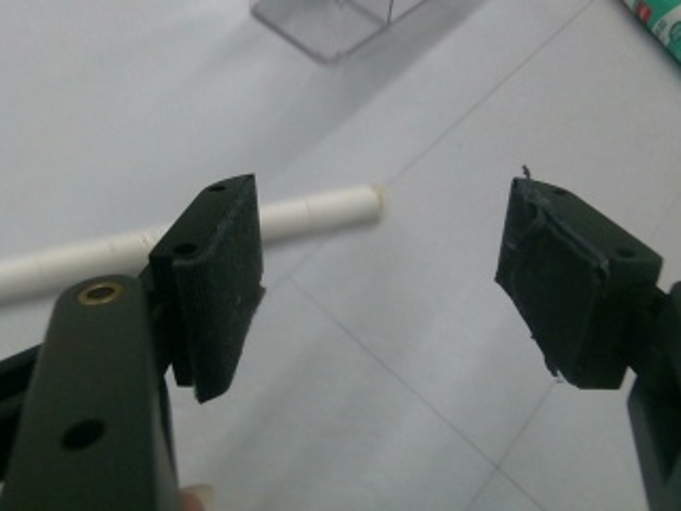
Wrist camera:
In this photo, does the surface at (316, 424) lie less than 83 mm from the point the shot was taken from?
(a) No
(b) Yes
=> a
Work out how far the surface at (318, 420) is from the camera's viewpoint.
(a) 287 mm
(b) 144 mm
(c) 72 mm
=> b
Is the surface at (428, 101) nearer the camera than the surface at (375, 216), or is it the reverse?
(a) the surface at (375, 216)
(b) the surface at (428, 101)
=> a
